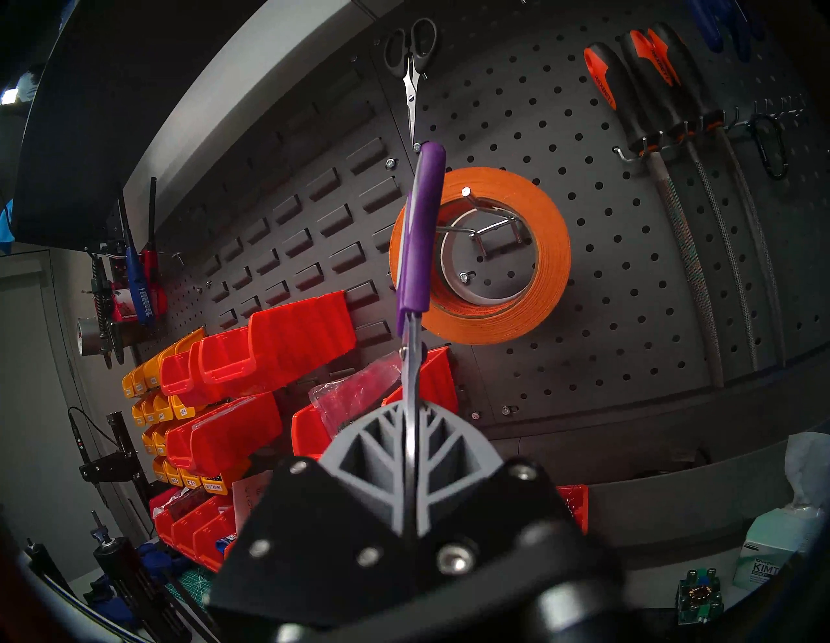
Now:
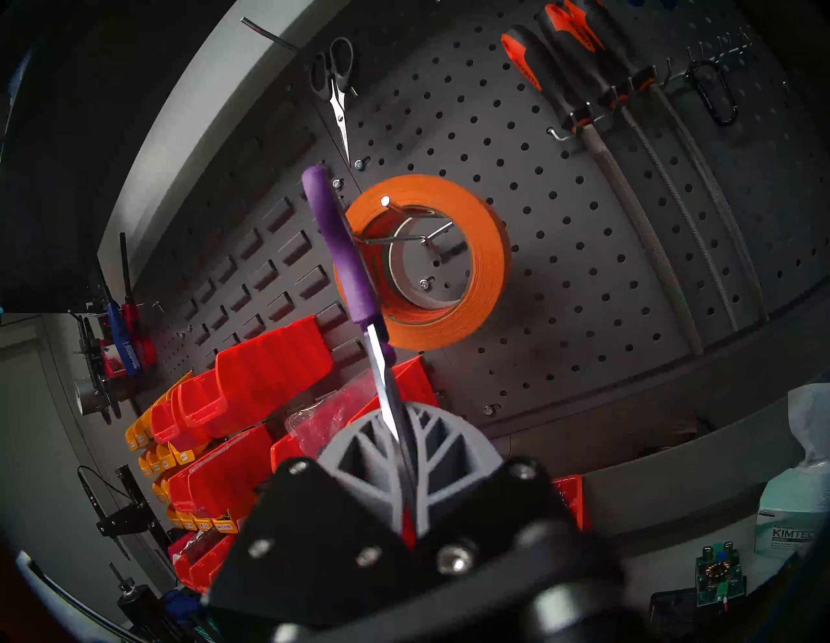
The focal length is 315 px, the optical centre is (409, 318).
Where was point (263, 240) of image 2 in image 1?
[302, 208]
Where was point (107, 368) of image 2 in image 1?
[116, 312]
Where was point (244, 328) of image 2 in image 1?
[267, 292]
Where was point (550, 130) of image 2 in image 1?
[616, 149]
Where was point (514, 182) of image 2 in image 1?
[572, 192]
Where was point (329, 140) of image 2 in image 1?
[390, 118]
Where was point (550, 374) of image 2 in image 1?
[573, 385]
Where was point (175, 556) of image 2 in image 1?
[157, 510]
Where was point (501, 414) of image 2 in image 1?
[516, 416]
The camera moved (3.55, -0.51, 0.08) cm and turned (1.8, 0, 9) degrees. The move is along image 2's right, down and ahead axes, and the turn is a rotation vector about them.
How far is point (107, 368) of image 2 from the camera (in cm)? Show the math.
Same point in image 1: (116, 312)
Lens distortion: too large to triangulate
Estimated depth: about 54.2 cm
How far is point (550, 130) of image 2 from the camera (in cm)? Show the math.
Same point in image 1: (616, 149)
Lens distortion: too large to triangulate
Estimated depth: about 25.1 cm
